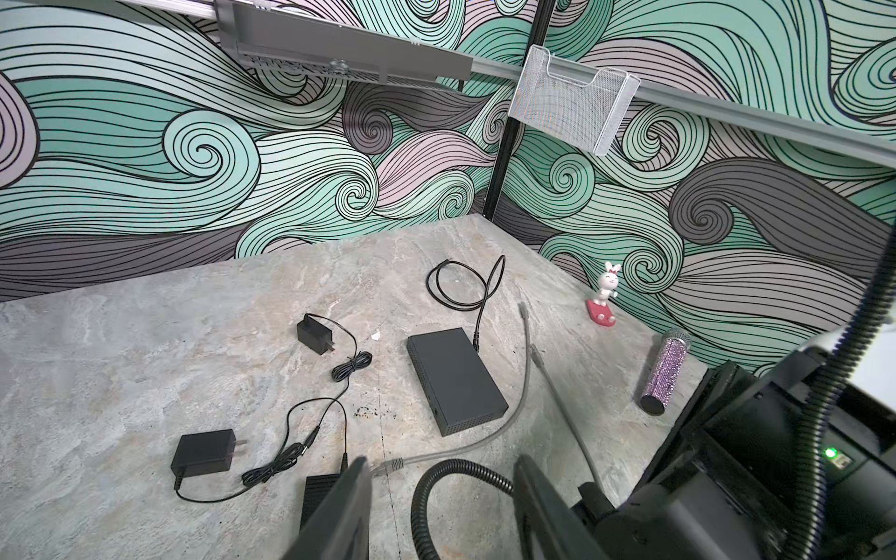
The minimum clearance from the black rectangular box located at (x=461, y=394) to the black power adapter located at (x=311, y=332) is 116 millimetres.
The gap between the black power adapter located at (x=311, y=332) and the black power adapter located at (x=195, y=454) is 148 millimetres.
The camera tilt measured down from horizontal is 34 deg.
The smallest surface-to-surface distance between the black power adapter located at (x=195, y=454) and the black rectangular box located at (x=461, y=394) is 233 millimetres.
